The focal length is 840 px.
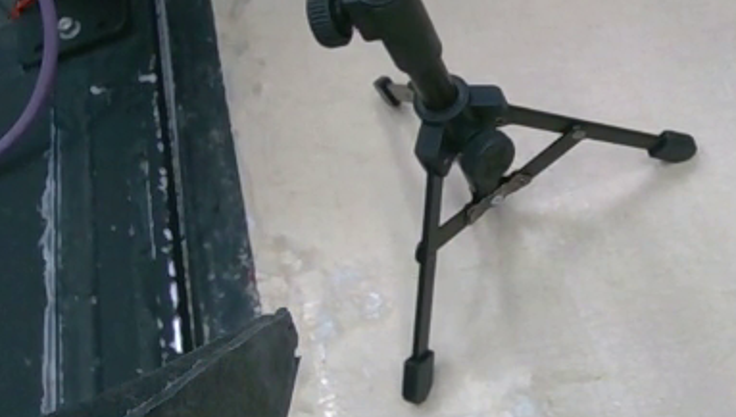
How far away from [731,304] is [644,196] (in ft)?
0.213

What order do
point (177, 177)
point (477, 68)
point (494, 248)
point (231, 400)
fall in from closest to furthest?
point (231, 400)
point (494, 248)
point (477, 68)
point (177, 177)

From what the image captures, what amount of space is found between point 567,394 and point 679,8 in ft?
0.694

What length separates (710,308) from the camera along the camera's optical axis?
343 mm

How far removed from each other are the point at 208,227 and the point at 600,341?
8.41 inches

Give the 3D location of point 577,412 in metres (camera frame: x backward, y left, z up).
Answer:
(-0.346, -0.087, -0.085)

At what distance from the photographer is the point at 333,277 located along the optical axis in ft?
1.376

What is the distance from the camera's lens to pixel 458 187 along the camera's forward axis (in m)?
0.414

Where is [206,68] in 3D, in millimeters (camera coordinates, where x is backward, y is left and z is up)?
(-516, 92, 83)

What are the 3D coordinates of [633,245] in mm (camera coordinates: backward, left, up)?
(-368, -120, -17)

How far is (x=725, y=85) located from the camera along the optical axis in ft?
1.266

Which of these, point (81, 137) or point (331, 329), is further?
point (81, 137)

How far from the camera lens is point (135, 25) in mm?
547

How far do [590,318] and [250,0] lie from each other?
29.7cm

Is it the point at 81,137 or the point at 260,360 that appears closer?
the point at 260,360

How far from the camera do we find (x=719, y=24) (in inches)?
15.87

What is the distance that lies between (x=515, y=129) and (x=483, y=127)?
0.097 meters

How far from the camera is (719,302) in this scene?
34.2 cm

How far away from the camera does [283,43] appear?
1.652 feet

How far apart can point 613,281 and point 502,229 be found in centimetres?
6.0

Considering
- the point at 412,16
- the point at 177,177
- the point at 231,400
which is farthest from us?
the point at 177,177

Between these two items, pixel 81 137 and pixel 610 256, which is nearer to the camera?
pixel 610 256

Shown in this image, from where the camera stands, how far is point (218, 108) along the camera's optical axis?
497 millimetres
